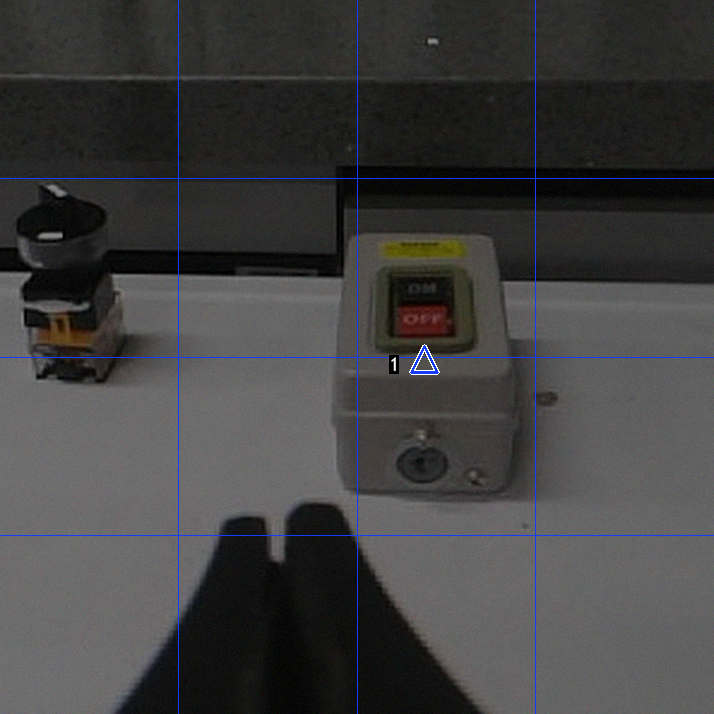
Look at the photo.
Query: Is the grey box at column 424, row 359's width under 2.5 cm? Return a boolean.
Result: false
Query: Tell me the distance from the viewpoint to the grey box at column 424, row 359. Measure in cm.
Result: 38.1 cm
